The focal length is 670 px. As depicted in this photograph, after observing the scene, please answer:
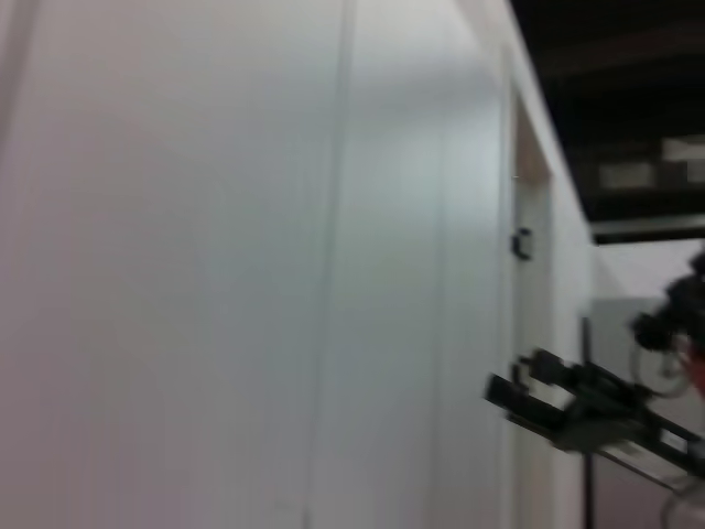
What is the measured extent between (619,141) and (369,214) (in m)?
2.85

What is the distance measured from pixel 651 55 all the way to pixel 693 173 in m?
0.72

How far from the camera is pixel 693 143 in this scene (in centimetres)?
314.2

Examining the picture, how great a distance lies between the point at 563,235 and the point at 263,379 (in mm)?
1374

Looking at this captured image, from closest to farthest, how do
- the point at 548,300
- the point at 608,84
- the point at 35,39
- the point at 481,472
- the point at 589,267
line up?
the point at 35,39 → the point at 481,472 → the point at 548,300 → the point at 589,267 → the point at 608,84

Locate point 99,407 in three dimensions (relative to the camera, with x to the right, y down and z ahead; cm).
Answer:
(-13.8, 7.9, 38.0)

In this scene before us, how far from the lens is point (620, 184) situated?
334.6 cm

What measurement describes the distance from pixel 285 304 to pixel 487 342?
606mm

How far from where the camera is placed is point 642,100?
9.967 ft

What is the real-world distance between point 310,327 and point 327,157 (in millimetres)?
162

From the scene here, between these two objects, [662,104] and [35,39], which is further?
[662,104]

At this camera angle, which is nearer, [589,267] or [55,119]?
[55,119]

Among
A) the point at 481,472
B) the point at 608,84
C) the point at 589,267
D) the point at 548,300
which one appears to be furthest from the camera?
the point at 608,84

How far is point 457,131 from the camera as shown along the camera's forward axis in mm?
983

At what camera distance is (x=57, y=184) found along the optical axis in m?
0.36

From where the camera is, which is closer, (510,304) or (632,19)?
(510,304)

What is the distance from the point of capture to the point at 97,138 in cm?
38.7

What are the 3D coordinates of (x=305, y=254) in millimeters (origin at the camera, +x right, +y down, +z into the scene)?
(-34, -12, 582)

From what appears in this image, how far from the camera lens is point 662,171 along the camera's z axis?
10.683 feet

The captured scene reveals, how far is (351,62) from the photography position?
26.77 inches

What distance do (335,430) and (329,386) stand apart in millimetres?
43

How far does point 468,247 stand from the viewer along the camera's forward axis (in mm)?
1013

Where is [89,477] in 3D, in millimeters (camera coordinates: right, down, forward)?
(-140, 115, 371)
